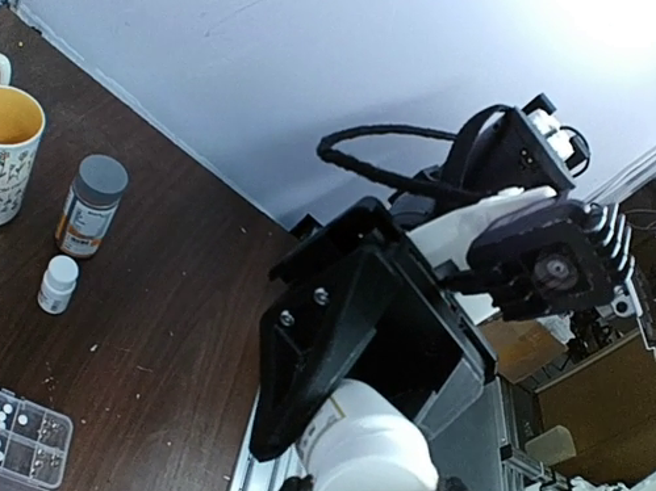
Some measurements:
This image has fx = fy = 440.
Q: how far away is the point at (372,3) from the camera in this shot
In mm, please.
A: 571
Q: Report the depth value at the point at (341,191). In mm, please.
A: 742
Q: How much distance lies between the point at (372,3) and the point at (476,380), point to point in mm?
A: 572
Q: Let me know the depth of the point at (104,70). In mm, please.
A: 677
